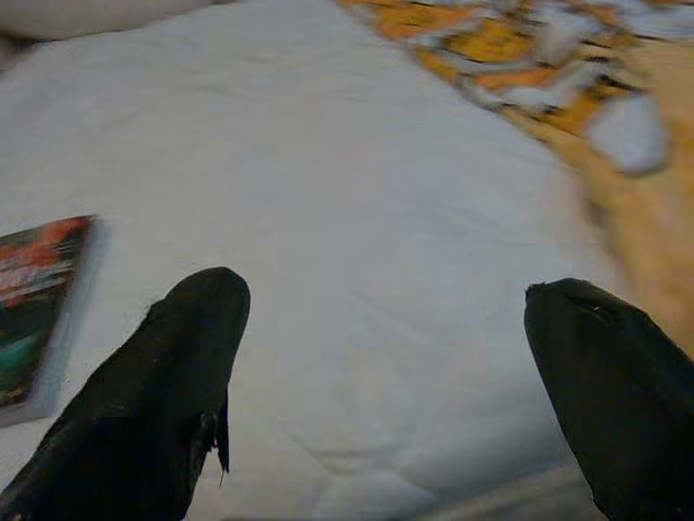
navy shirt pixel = No navy shirt visible.
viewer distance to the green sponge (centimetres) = Not visible.
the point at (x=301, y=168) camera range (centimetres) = 46.6
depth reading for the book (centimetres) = 34.7
